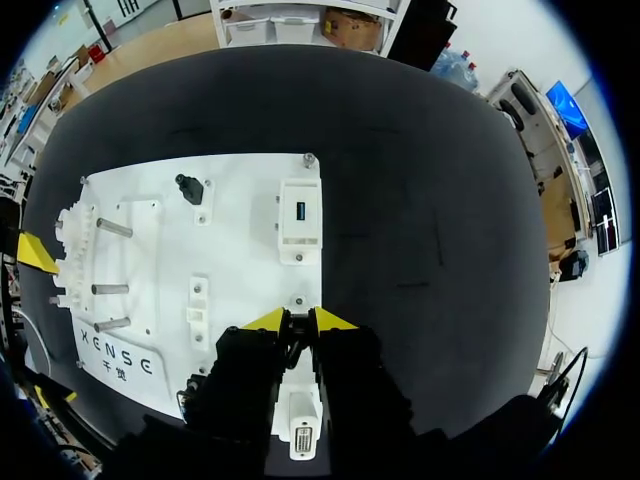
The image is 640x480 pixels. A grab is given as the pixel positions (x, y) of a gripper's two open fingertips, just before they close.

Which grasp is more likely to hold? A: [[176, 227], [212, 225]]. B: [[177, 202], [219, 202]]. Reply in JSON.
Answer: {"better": "B", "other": "misses"}

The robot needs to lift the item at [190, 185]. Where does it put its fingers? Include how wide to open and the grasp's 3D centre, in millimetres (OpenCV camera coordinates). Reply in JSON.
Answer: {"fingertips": [[181, 196], [216, 194]], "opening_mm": 31, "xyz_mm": [-82, -29, 141]}

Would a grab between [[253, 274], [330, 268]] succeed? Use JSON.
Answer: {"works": false, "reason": "slips"}

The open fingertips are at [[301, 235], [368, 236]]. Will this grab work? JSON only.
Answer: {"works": false, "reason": "finger_hits_object"}

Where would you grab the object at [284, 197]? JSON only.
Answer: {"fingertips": [[264, 219], [333, 220]]}

